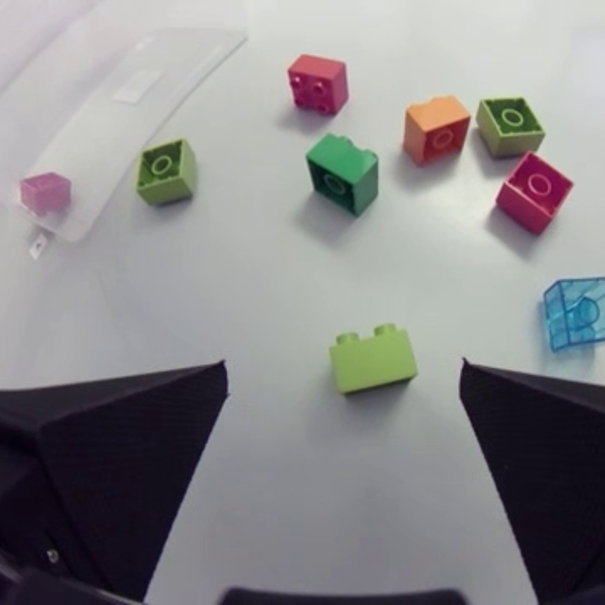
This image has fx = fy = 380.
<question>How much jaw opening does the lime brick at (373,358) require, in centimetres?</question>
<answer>Around 2 cm across.</answer>
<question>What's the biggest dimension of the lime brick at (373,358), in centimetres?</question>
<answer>close to 3 cm</answer>
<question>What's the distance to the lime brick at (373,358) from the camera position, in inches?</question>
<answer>Approximately 6 in.</answer>
